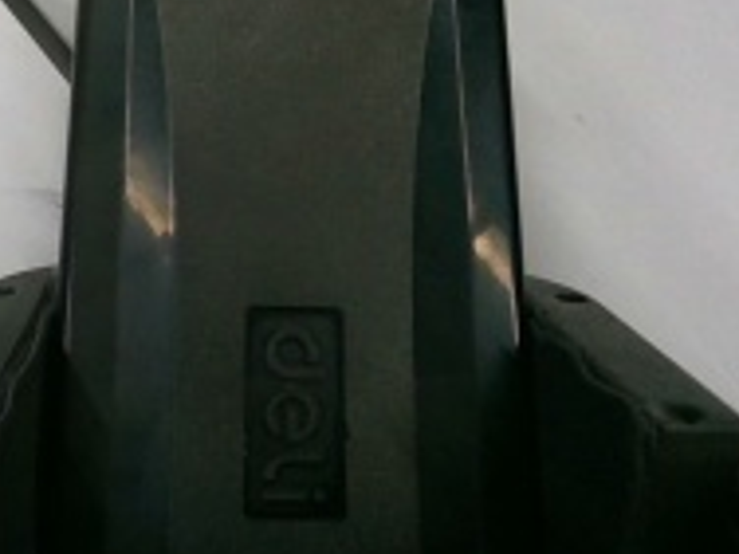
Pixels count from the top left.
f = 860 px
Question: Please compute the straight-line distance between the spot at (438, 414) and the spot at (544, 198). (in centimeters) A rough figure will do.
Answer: Roughly 7 cm

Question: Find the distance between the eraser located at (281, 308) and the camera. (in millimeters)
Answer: Roughly 77 mm

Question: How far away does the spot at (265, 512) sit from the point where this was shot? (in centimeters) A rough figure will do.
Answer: Roughly 7 cm

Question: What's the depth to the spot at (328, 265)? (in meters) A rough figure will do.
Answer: Roughly 0.08 m

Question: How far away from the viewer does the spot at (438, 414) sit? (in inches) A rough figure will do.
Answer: Roughly 3 in

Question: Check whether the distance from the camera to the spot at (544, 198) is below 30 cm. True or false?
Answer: True

